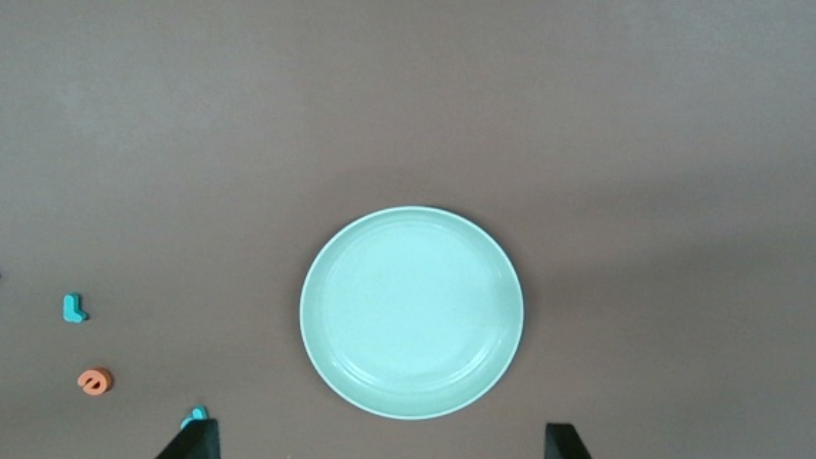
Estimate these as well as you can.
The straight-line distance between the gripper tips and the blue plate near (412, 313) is 35 cm.
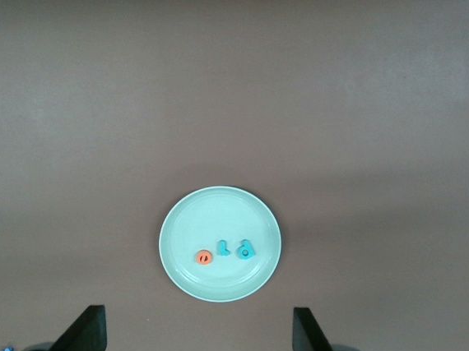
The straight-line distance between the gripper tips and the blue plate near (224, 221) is 37 cm.
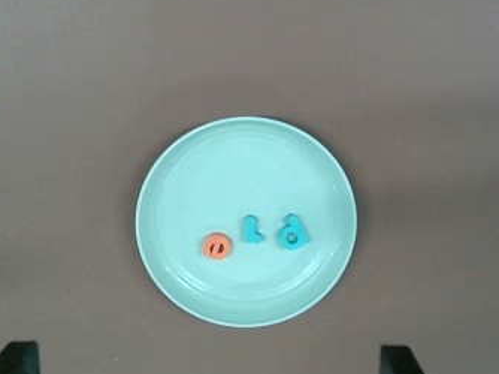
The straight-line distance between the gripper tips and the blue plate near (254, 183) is 37 cm.
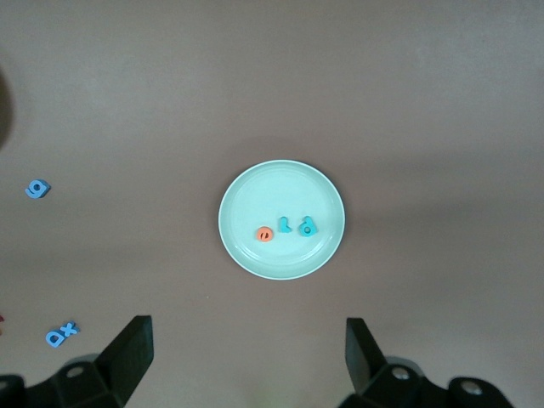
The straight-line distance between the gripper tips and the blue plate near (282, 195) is 37 cm.
